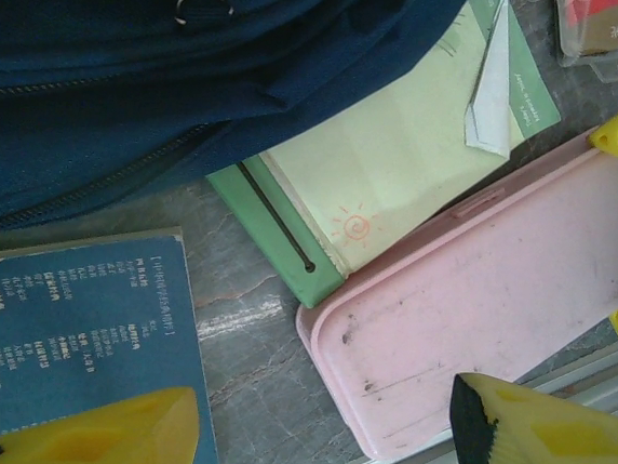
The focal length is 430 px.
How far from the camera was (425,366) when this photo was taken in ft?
0.61

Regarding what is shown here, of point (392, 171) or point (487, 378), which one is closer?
point (487, 378)

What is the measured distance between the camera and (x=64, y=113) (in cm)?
10.3

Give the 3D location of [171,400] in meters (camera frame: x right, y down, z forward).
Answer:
(-0.026, 0.032, 0.080)

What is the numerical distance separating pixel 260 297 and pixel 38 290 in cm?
8.4

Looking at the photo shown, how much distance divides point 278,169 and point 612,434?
0.13 meters

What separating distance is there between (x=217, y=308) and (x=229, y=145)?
81mm

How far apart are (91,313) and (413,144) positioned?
0.14m

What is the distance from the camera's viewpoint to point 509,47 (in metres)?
0.18

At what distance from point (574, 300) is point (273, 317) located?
0.482 ft

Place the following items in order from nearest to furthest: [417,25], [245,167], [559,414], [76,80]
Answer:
[559,414] < [76,80] < [417,25] < [245,167]

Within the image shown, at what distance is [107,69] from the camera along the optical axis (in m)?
0.10

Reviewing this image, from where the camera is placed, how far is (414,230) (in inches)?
7.79

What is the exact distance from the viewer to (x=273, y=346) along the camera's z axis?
19.5cm

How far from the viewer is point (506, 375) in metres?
0.20

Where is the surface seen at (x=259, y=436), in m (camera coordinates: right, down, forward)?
(-0.024, 0.098, 0.202)

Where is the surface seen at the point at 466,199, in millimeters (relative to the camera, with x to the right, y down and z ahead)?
(75, -16, 202)

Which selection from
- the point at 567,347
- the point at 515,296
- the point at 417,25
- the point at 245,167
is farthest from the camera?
the point at 567,347

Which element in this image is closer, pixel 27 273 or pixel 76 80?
pixel 76 80

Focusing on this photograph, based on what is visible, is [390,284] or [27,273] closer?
[27,273]

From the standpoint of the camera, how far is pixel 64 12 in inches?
3.41

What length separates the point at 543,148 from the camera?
0.718ft

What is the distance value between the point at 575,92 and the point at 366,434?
0.20 metres
